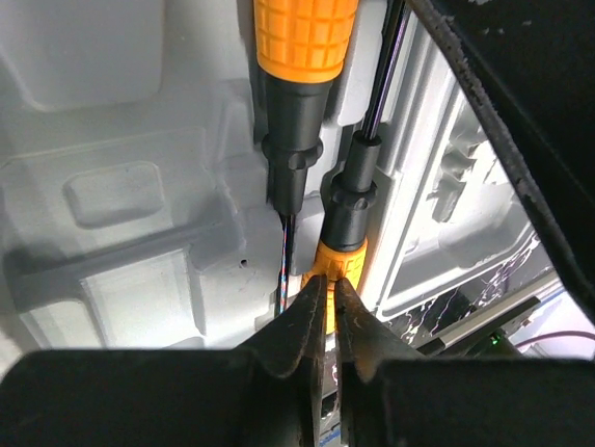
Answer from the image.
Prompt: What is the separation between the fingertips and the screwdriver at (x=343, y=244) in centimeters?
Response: 2 cm

